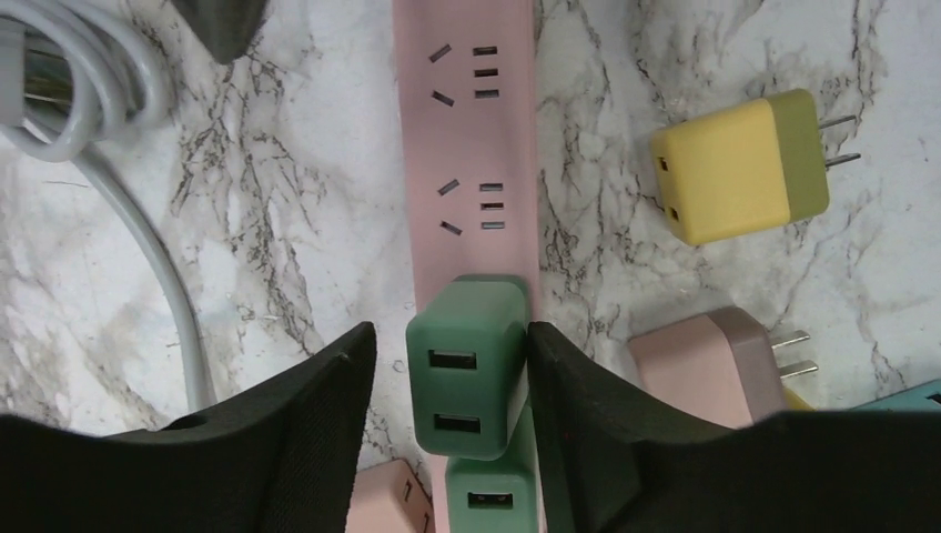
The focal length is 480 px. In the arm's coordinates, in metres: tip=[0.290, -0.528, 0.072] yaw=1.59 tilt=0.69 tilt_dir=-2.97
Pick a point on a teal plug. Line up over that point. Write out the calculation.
Teal plug: at (465, 333)
Spot straight below the gripper: (451, 332)
Offset right in the image ≈ 0.008 m
Offset up in the image ≈ 0.010 m
Image right, in the arm's axes = (cos(yaw), sin(yaw)) = (cos(1.59), sin(1.59)) = (-0.019, 1.000)
Image up, in the arm's axes = (-sin(yaw), cos(yaw)) = (-1.000, -0.019)
Move = offset right × image right + offset up × image up = 0.008 × (-0.019, 1.000) + 0.010 × (-1.000, -0.019) = (-0.010, 0.008) m
Target = tip + move = (0.290, -0.528) + (-0.010, 0.008) = (0.280, -0.520) m
Length of the move = √((-0.010)² + 0.008²) = 0.013 m
Lined up already (within 0.02 m)? 0.013 < 0.02, so yes
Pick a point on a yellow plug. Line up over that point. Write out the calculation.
Yellow plug: at (739, 163)
Spot straight below the gripper: (451, 332)
Offset right in the image ≈ 0.089 m
Offset up in the image ≈ 0.051 m
Image right, in the arm's axes = (cos(yaw), sin(yaw)) = (cos(1.59), sin(1.59)) = (-0.019, 1.000)
Image up, in the arm's axes = (-sin(yaw), cos(yaw)) = (-1.000, -0.019)
Move = offset right × image right + offset up × image up = 0.089 × (-0.019, 1.000) + 0.051 × (-1.000, -0.019) = (-0.053, 0.088) m
Target = tip + move = (0.290, -0.528) + (-0.053, 0.088) = (0.237, -0.440) m
Length of the move = √((-0.053)² + 0.088²) = 0.103 m
Lined up already (within 0.02 m)? 0.103 ≥ 0.02, so no
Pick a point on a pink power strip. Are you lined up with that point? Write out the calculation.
Pink power strip: at (465, 47)
Spot straight below the gripper: (451, 332)
Offset right in the image ≈ 0.003 m
Offset up in the image ≈ 0.087 m
Image right, in the arm's axes = (cos(yaw), sin(yaw)) = (cos(1.59), sin(1.59)) = (-0.019, 1.000)
Image up, in the arm's axes = (-sin(yaw), cos(yaw)) = (-1.000, -0.019)
Move = offset right × image right + offset up × image up = 0.003 × (-0.019, 1.000) + 0.087 × (-1.000, -0.019) = (-0.087, 0.001) m
Target = tip + move = (0.290, -0.528) + (-0.087, 0.001) = (0.203, -0.527) m
Length of the move = √((-0.087)² + 0.001²) = 0.087 m
Lined up (within 0.02 m)? 0.087 ≥ 0.02, so no
